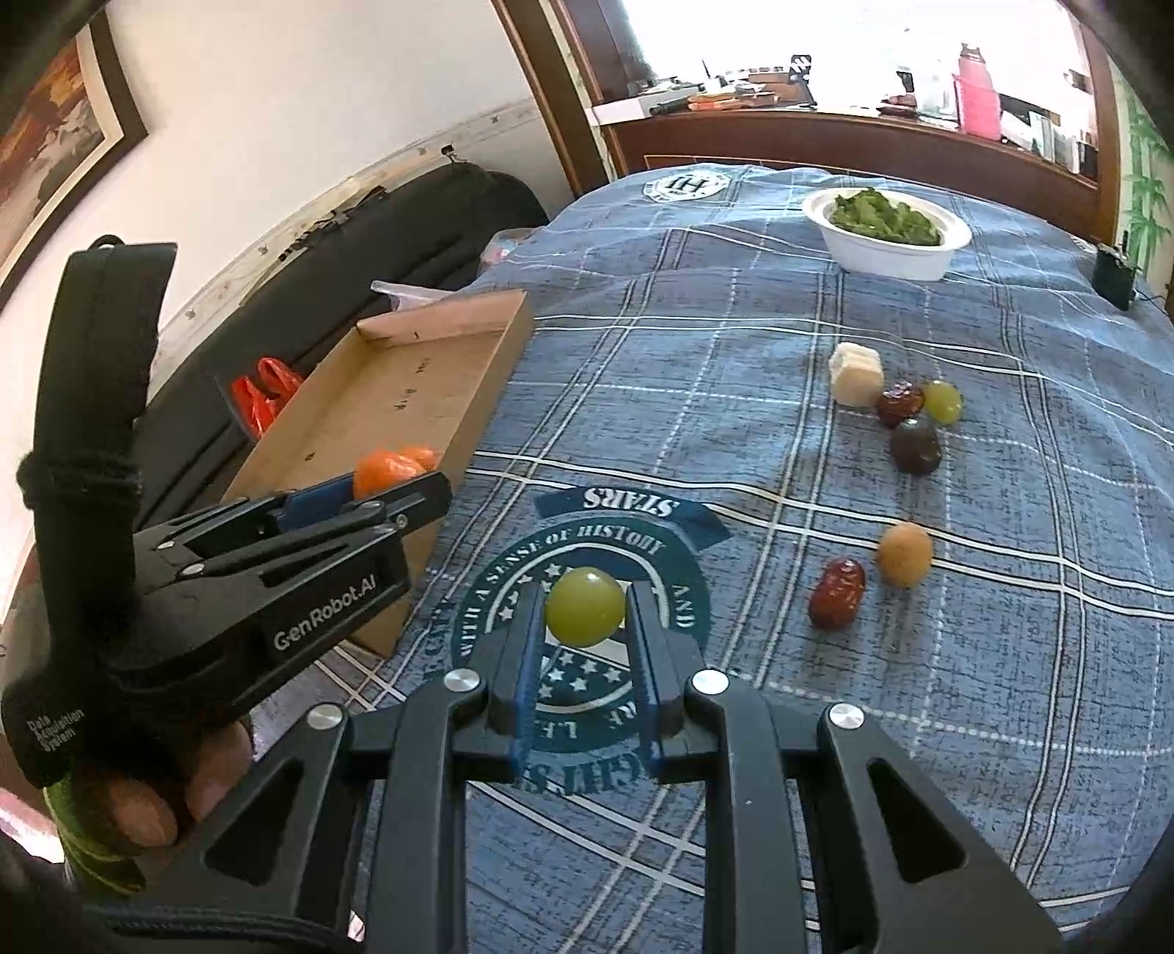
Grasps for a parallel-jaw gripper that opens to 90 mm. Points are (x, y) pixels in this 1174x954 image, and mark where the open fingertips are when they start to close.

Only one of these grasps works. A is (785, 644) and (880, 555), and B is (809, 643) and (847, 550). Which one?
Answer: B

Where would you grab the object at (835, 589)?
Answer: [[792, 578], [882, 616]]

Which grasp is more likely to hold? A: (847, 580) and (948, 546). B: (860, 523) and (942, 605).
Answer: B

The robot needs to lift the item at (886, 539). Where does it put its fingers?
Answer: [[856, 536], [943, 591]]

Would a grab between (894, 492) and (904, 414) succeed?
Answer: No

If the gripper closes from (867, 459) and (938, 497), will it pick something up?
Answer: No

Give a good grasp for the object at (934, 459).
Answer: [[872, 451], [951, 457]]

